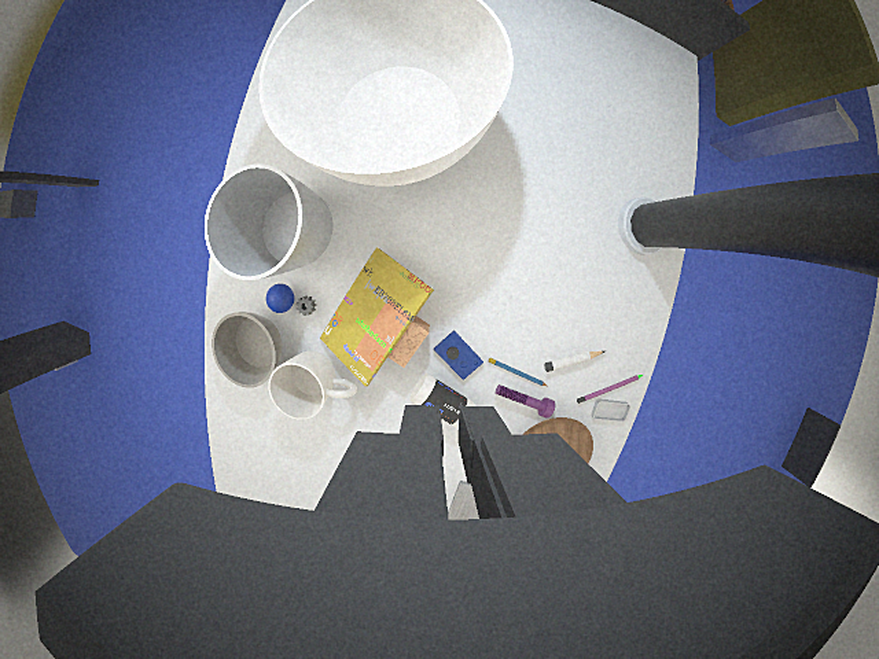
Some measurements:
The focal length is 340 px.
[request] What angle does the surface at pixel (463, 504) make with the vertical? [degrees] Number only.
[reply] 90
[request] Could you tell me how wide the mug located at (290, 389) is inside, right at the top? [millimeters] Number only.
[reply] 78
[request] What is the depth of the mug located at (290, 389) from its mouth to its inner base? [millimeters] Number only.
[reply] 68
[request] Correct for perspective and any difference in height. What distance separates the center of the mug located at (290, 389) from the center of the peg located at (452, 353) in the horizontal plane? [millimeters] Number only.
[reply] 217
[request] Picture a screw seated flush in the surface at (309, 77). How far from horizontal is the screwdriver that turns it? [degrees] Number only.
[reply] 12
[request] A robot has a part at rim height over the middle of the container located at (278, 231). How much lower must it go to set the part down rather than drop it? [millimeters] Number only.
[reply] 130
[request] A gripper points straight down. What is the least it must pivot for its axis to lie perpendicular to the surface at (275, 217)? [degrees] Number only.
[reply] 0
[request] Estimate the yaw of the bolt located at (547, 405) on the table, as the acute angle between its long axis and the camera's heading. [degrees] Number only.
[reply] 63
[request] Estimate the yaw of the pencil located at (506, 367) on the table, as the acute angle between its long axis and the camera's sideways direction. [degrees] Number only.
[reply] 25
